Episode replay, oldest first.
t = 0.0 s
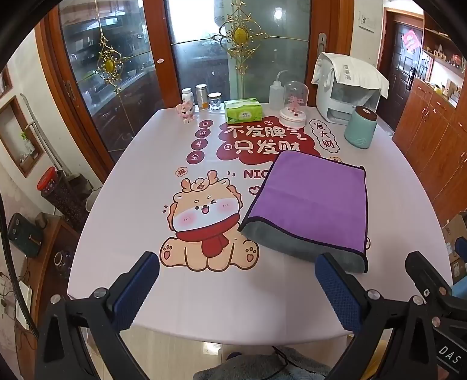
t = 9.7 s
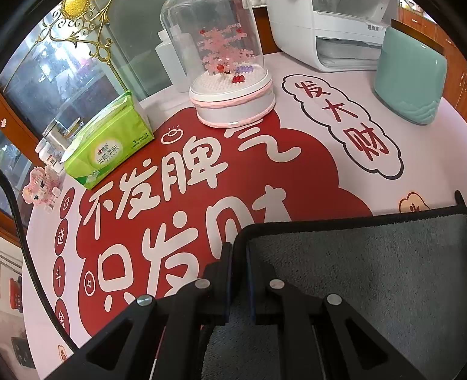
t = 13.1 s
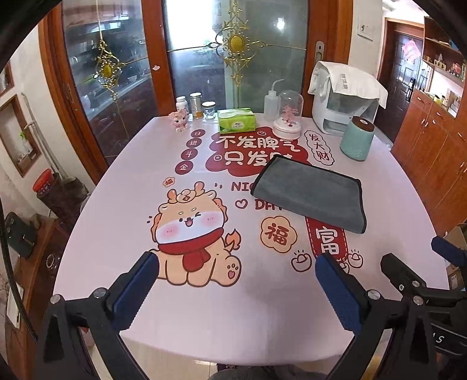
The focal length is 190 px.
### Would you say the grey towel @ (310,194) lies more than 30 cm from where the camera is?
Yes.

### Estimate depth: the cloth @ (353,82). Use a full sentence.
Measured from the camera, the cloth @ (353,82) is 49.1 cm away.

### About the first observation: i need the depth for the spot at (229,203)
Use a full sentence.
The spot at (229,203) has a depth from the camera of 44.5 cm.

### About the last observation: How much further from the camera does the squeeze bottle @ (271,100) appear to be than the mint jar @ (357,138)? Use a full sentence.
Seen from the camera, the squeeze bottle @ (271,100) lies further off than the mint jar @ (357,138) by about 17.6 cm.

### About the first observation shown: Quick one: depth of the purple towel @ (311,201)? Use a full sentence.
The camera sees the purple towel @ (311,201) at a depth of 42.9 cm.

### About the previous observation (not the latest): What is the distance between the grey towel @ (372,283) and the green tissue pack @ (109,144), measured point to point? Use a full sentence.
Between the grey towel @ (372,283) and the green tissue pack @ (109,144), the distance is 30.7 cm.

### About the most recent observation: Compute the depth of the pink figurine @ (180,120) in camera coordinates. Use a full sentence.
The z-distance from the camera to the pink figurine @ (180,120) is 68.5 cm.

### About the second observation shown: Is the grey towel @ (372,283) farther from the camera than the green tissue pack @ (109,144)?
No.

